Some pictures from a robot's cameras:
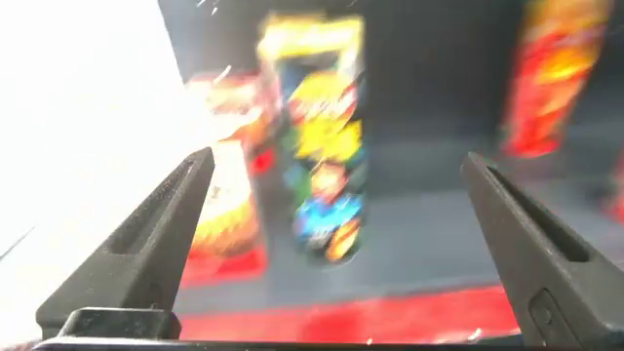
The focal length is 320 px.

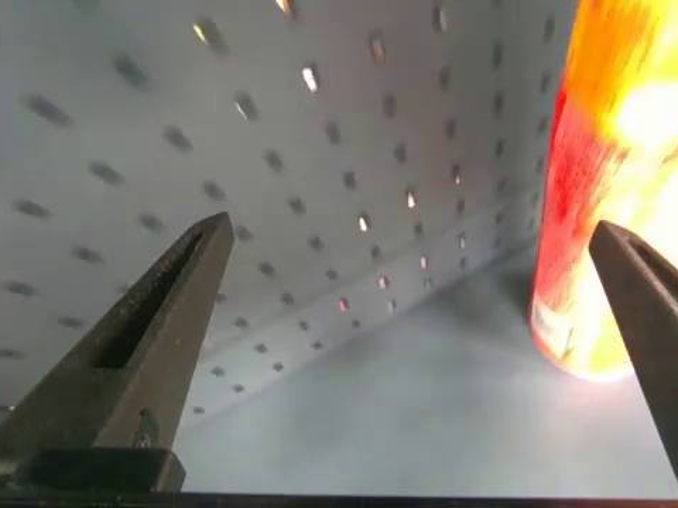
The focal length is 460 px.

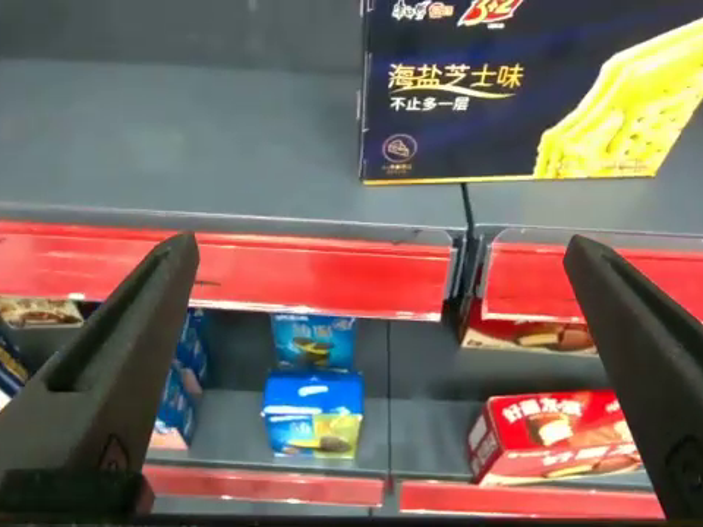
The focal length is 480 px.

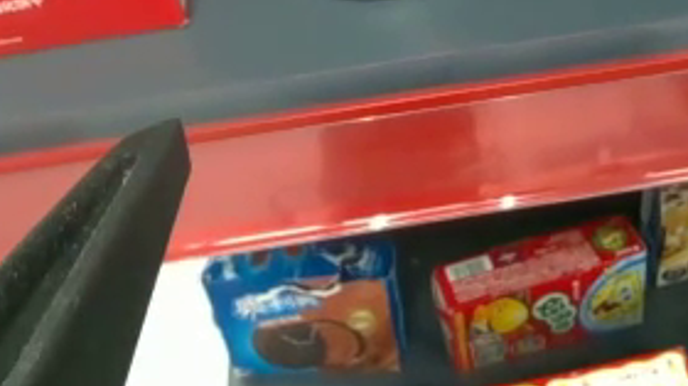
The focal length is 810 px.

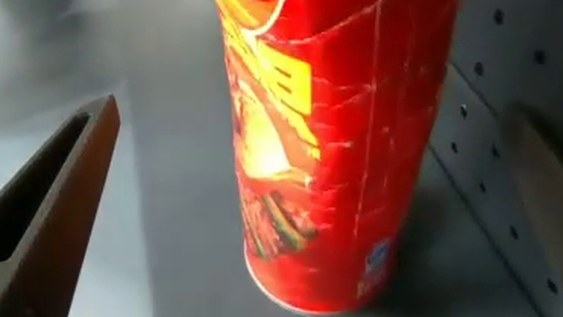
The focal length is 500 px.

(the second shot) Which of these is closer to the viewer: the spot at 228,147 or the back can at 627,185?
back can at 627,185
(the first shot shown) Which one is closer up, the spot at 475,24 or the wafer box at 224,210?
wafer box at 224,210
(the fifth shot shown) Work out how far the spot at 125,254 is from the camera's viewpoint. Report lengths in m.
0.248
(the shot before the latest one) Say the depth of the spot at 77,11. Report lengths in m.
0.244
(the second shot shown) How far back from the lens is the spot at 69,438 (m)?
0.069
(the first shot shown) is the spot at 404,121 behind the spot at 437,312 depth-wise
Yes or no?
yes
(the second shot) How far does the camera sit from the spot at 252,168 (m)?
0.175
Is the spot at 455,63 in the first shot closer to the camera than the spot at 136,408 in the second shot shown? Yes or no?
no
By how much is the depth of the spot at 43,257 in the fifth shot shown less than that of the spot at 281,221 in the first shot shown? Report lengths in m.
0.270
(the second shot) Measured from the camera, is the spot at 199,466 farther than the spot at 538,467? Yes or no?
yes
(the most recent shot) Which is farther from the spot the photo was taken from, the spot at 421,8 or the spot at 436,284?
spot at 436,284
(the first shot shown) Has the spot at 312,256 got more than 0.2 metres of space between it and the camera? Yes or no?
yes
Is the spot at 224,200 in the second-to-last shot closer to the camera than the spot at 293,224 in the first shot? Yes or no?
yes
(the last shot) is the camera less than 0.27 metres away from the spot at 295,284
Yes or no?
yes
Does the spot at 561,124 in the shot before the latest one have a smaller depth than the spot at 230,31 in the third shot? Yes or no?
yes
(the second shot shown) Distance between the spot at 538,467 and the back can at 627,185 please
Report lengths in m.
0.150
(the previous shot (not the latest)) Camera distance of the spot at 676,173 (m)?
0.227
